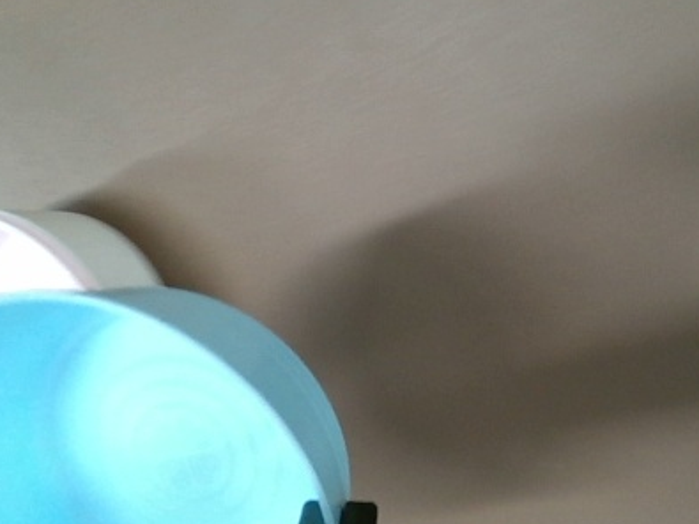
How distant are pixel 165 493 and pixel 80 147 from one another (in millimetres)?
165

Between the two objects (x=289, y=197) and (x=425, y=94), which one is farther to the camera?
(x=289, y=197)

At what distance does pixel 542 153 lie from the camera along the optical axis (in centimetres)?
22.3

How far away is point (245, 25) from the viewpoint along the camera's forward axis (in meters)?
0.255

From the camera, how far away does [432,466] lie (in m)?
0.273

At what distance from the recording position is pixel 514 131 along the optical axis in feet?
0.739

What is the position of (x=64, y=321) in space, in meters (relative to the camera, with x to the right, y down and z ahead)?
(-0.076, 0.016, 0.186)

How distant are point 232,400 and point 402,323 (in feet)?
0.291

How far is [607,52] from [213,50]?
0.142 meters

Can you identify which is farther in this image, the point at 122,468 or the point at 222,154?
the point at 222,154

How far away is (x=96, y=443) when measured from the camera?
0.660 feet

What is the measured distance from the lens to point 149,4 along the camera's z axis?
0.268m

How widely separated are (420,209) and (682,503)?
5.58 inches

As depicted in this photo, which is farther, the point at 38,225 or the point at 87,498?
the point at 38,225

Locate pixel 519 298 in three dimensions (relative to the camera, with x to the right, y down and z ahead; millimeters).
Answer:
(60, 13, 239)

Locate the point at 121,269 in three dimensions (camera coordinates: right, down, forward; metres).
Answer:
(-0.091, 0.004, 0.281)

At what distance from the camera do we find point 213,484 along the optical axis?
19.9cm

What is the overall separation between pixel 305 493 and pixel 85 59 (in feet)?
0.655

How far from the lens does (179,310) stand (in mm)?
157

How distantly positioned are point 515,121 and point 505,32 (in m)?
0.028

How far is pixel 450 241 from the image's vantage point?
245mm

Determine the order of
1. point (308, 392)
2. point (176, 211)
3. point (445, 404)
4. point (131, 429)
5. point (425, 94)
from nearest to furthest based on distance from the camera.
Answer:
point (308, 392) < point (131, 429) < point (425, 94) < point (445, 404) < point (176, 211)

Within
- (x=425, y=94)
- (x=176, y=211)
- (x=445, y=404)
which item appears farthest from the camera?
(x=176, y=211)
